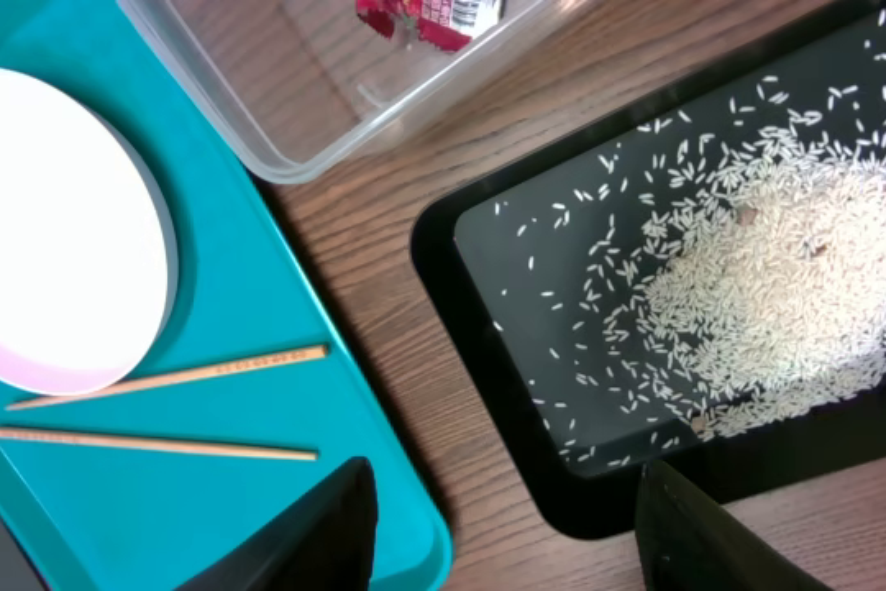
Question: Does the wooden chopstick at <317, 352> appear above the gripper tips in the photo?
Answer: yes

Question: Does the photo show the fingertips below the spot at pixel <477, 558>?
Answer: no

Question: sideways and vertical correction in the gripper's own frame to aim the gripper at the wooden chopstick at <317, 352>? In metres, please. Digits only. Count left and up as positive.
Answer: (0.110, -0.089)

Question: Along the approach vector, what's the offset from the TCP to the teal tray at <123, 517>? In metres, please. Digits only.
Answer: 0.201

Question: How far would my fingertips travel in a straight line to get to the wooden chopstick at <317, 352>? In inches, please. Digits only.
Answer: 9.5

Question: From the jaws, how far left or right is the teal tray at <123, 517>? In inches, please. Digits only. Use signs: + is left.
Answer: 10.7

